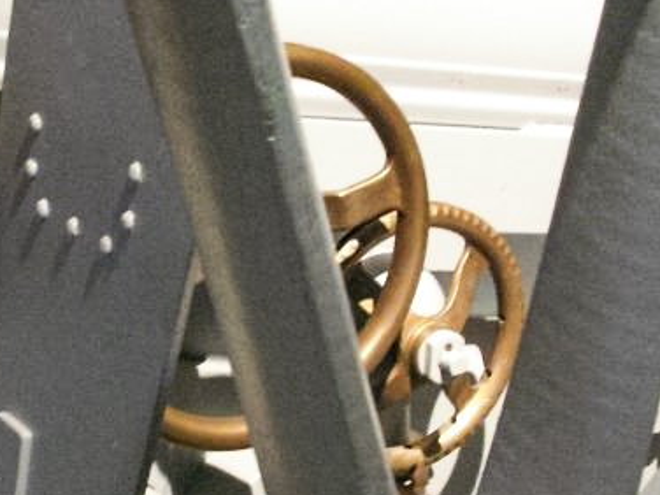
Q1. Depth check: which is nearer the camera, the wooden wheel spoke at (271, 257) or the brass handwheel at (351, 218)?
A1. wooden wheel spoke

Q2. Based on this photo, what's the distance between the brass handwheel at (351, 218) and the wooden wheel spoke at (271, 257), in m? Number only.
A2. 0.447

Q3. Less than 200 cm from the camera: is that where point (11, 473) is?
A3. Yes

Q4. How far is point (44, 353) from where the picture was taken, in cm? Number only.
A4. 153.9

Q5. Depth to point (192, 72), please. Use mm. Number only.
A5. 1204

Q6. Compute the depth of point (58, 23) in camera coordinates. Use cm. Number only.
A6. 151.0

